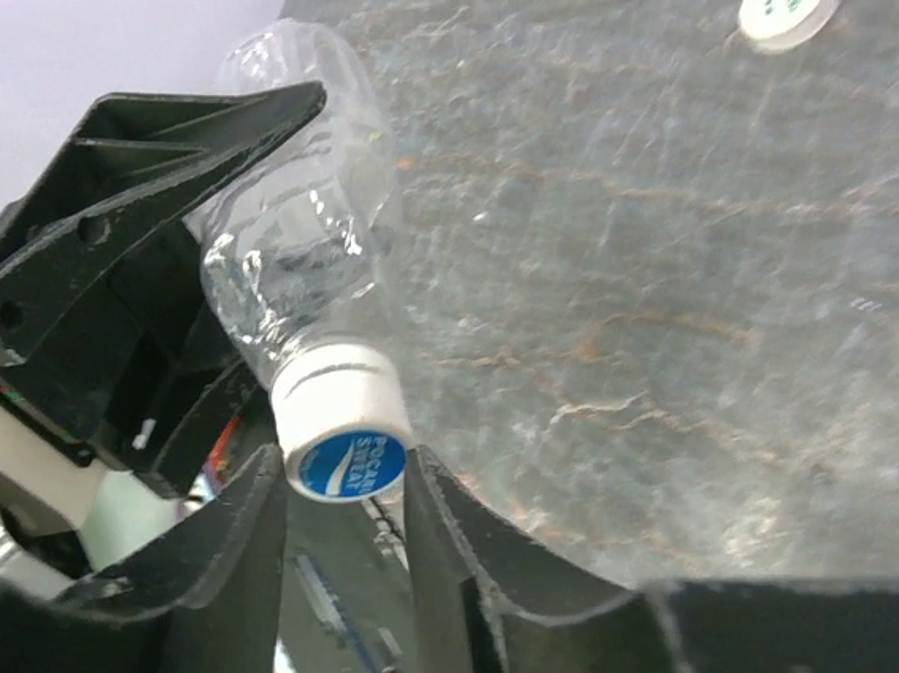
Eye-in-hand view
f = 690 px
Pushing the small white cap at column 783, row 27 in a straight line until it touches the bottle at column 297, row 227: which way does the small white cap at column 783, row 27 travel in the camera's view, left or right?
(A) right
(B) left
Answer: B
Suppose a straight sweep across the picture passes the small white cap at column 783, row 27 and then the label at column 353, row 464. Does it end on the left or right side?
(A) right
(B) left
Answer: B
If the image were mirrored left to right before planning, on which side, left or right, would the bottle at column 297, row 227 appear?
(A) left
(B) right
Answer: B
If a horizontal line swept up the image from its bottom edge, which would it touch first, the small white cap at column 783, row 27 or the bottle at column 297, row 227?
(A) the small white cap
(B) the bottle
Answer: B
